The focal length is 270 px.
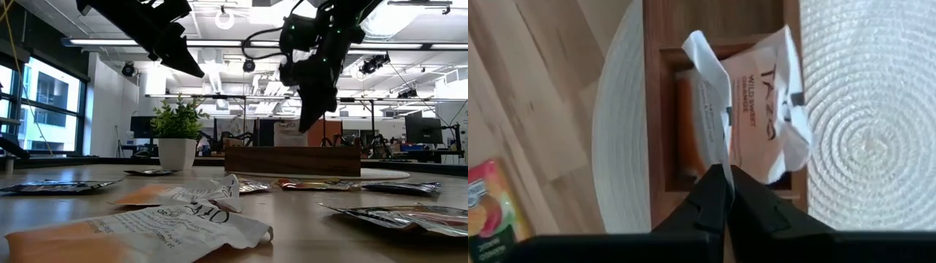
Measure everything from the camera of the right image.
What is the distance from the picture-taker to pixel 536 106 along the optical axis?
8.07 inches

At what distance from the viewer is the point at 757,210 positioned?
0.221 feet

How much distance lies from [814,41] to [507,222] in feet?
0.851

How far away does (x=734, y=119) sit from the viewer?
0.454ft

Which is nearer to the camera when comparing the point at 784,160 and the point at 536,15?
the point at 784,160

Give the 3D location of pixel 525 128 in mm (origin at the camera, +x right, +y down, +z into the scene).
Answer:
(-135, -3, 206)

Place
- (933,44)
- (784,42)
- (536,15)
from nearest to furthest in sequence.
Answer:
(784,42) < (933,44) < (536,15)

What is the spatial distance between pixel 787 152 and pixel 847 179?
8.0 centimetres

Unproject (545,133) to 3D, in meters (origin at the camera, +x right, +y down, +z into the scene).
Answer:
(-0.118, 0.001, 0.204)

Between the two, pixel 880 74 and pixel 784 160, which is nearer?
pixel 784 160

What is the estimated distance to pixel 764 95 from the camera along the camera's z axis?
0.420ft

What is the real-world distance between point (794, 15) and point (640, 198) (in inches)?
5.93

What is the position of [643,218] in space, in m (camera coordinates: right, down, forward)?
(-0.041, 0.062, 0.195)

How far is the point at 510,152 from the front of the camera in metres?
0.208

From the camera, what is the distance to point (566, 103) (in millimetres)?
202

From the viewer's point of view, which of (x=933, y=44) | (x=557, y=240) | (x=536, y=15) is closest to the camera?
(x=557, y=240)

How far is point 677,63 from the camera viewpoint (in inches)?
5.95

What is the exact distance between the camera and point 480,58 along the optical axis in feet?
0.687

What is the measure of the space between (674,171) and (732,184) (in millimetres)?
69

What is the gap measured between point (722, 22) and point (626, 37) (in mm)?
70

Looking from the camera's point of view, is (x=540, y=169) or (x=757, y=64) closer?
(x=757, y=64)

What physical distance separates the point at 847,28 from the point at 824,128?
0.067 meters

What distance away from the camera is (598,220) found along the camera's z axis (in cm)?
20.1
